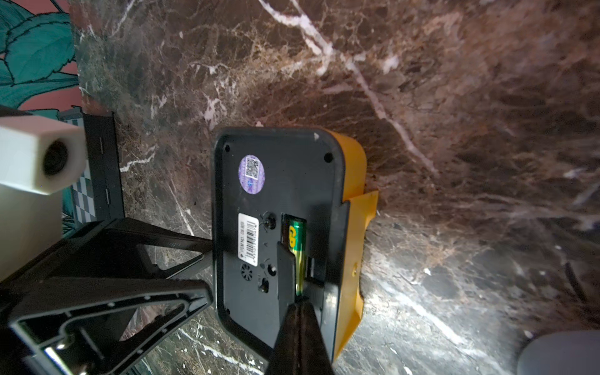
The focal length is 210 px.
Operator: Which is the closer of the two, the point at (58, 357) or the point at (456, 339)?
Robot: The point at (58, 357)
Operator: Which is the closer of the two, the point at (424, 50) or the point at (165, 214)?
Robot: The point at (424, 50)
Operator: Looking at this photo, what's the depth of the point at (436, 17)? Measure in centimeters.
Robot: ~10.3 cm
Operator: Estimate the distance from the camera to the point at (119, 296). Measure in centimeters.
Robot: ~10.6 cm
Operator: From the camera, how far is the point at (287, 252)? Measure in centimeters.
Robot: ~10.3 cm
